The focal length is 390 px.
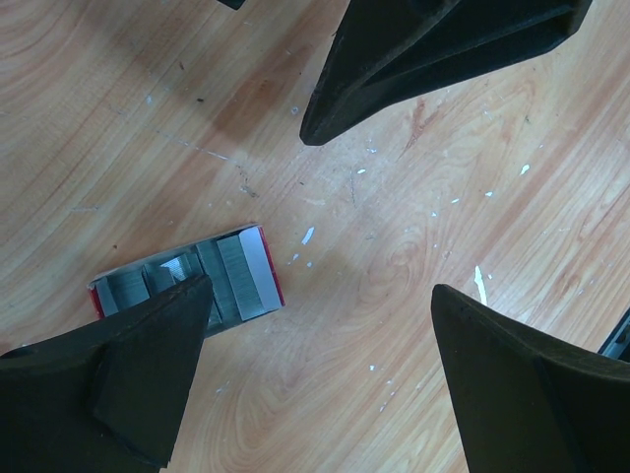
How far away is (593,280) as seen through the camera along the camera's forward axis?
0.240 m

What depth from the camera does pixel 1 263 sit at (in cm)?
13.9

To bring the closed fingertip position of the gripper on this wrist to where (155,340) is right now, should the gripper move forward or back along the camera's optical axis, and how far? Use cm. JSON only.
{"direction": "back", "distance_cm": 4.7}

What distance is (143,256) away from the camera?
0.154 m

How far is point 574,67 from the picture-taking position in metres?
0.205

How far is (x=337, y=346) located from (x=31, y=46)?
0.559ft

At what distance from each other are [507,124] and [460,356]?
136 mm

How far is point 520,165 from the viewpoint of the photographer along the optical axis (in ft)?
0.673

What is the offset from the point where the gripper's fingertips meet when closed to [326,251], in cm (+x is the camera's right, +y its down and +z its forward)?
(0.3, -1.3, 2.9)

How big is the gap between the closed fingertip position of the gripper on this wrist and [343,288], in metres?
0.038

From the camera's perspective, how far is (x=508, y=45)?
10.3cm

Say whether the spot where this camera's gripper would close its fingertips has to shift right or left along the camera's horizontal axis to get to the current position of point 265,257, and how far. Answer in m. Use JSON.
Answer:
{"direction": "left", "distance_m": 0.022}

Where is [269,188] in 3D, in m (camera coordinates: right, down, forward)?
(-0.022, -0.022, 0.165)

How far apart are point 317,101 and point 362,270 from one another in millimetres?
96

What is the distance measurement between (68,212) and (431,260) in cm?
16.3

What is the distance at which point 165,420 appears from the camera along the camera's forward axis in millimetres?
110

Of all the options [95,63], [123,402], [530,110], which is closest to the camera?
[123,402]

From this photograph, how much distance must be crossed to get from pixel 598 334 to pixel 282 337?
21.4 cm

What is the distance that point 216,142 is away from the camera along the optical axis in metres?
0.154

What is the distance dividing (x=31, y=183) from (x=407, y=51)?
0.135 m

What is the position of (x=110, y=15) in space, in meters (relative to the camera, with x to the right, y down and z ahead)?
(-0.075, -0.080, 0.135)

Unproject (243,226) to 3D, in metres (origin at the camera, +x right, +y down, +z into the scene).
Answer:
(-0.033, -0.006, 0.163)

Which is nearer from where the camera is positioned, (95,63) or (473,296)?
(95,63)

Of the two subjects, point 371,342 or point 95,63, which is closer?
point 95,63

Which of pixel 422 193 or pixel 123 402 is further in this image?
pixel 422 193

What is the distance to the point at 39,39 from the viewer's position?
130mm

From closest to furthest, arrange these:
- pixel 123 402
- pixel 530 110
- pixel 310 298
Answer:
1. pixel 123 402
2. pixel 310 298
3. pixel 530 110
